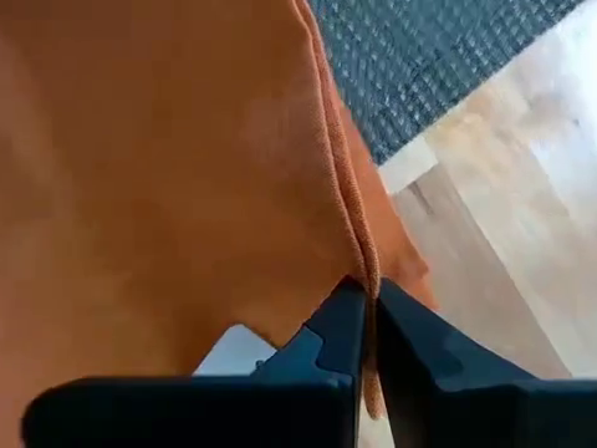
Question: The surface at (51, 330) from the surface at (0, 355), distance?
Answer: 18 mm

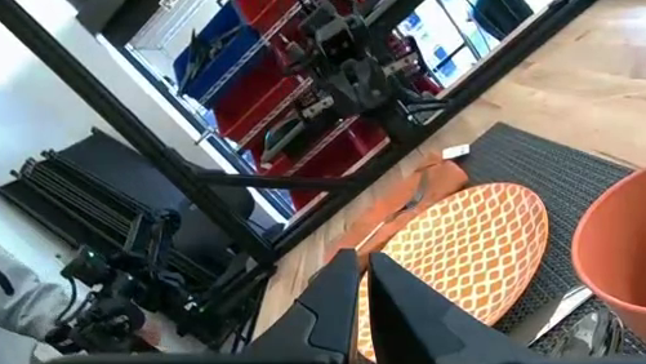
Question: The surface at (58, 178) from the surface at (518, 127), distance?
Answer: 3086 mm

